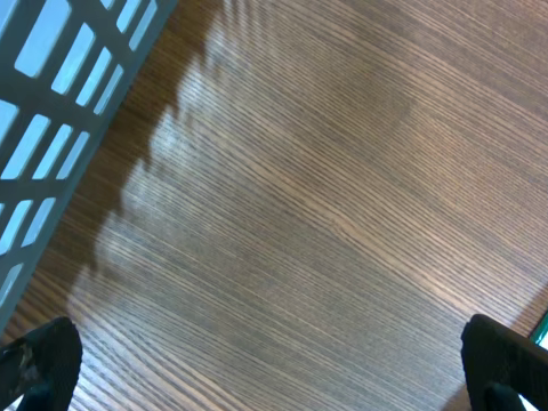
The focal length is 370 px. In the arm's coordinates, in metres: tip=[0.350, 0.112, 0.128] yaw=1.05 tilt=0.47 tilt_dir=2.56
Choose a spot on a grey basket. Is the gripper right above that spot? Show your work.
Grey basket: pixel (25, 64)
Going straight down, the gripper lands at: (264, 263)
Error right in the picture ~ -0.087 m
Error up in the picture ~ 0.085 m
Picture right, in the arm's axes = (cos(yaw), sin(yaw)) = (cos(1.05), sin(1.05)) = (0.498, 0.867)
Picture up, in the arm's axes = (-sin(yaw), cos(yaw)) = (-0.867, 0.498)
Move = error right * picture right + error up * picture up = -0.087 * (0.498, 0.867) + 0.085 * (-0.867, 0.498) = (-0.117, -0.033) m
New position = tip + move = (0.350, 0.112) + (-0.117, -0.033) = (0.233, 0.079) m
Length of the move = sqrt((-0.117)**2 + (-0.033)**2) = 0.122 m
Lined up (within 0.02 m)? 0.122 >= 0.02, so no
